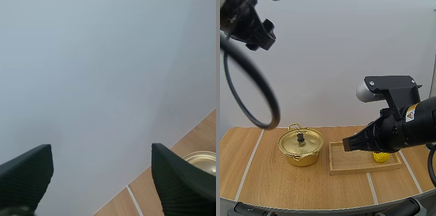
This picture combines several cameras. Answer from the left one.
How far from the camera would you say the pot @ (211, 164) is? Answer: Around 428mm
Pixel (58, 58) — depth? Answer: Around 376mm
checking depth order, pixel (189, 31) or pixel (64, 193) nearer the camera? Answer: Pixel (189, 31)
